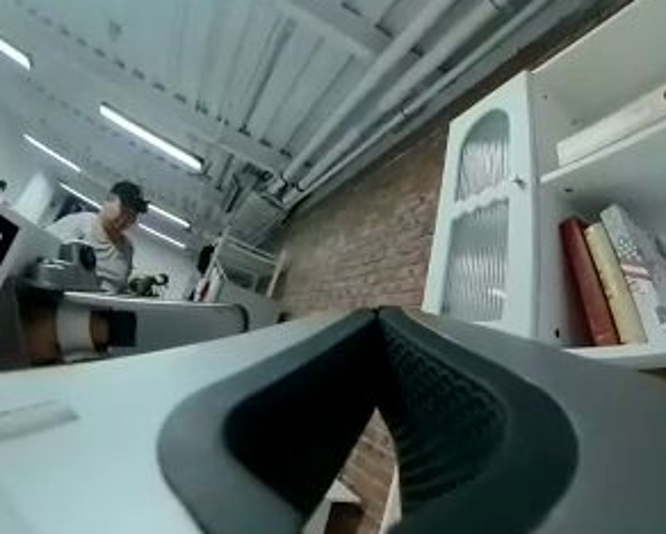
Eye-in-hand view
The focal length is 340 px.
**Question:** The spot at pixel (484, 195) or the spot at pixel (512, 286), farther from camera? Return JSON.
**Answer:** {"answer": "spot at pixel (484, 195)"}

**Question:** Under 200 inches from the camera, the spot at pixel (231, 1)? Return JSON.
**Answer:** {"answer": true}

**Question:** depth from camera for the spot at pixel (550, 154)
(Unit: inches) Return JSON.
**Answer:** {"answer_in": 24.3}

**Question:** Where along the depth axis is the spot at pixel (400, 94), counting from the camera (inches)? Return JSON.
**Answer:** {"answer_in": 63.7}

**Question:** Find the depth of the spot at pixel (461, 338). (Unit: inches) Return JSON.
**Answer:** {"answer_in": 3.7}

